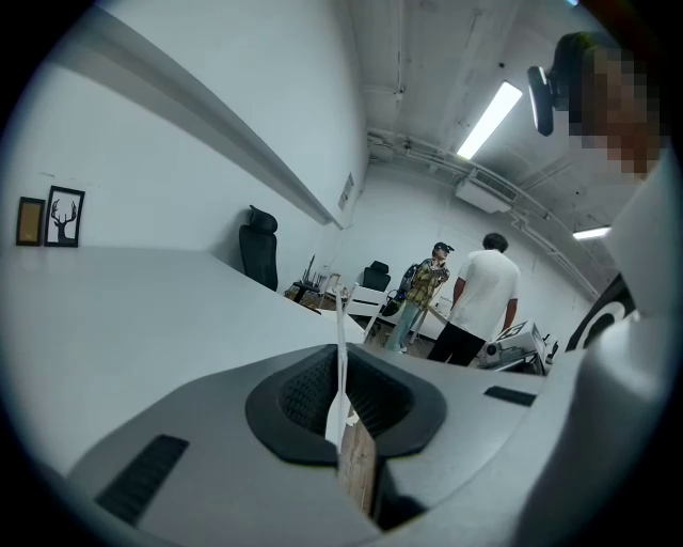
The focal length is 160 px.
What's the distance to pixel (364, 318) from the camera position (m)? Close to 2.61 m.
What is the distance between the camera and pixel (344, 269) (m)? Maybe 2.92 m.
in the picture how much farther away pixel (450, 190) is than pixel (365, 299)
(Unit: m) 1.35 m farther.
